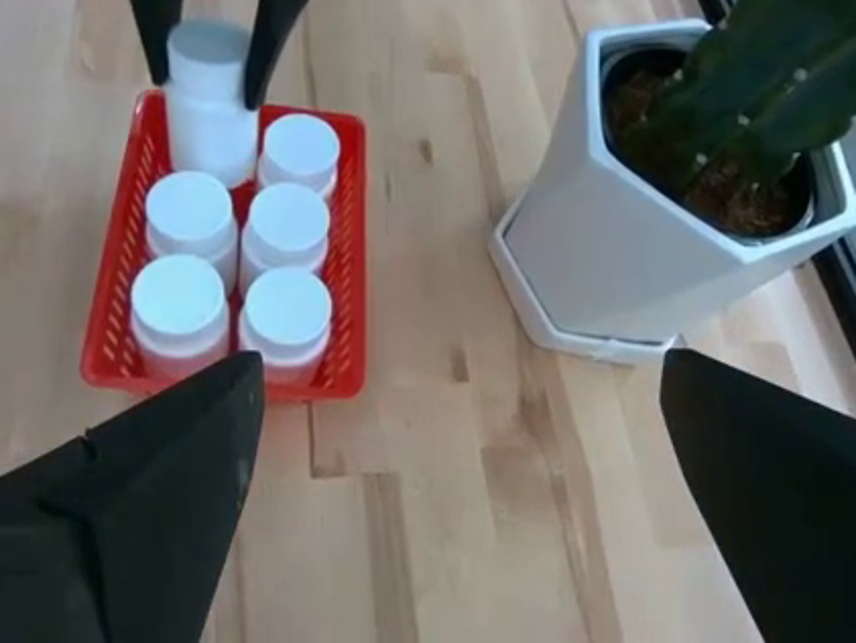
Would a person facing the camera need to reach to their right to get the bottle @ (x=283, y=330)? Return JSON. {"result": "yes"}
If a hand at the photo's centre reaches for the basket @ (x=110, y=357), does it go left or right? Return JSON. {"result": "left"}
